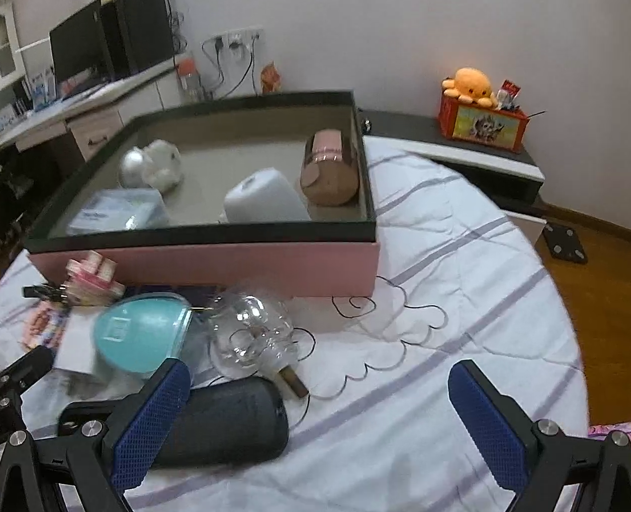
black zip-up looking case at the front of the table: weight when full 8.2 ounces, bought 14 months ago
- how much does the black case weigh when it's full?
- 8.2 ounces
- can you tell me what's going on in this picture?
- a gripper with blue pads is held over a table with a white cloth, where an open box and an assortment of small items are laid out in a room.
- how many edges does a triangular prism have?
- nine edges
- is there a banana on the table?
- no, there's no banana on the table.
- What's the depth to the teal jar located at [142, 330] (centimeters)? Tell me briefly.
- 15.1 cm, roughly.
- Tell me whether the point located at [222, 428] is closer to the camera than the orange plush octopus located at [471, 85]. (yes/no)
- yes
- How much larger is the depth of the rose-gold cylinder located at [329, 172] than that of the bed sheet located at [423, 283] (centimeters)? Tell me briefly.
- Just about 3.3 cm.
- How far from the bed sheet located at [423, 283] is the pink box located at [222, 265] (centimeters)? Tell me briefly.
- Roughly 12.8 cm.
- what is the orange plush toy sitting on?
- a small red and orange box
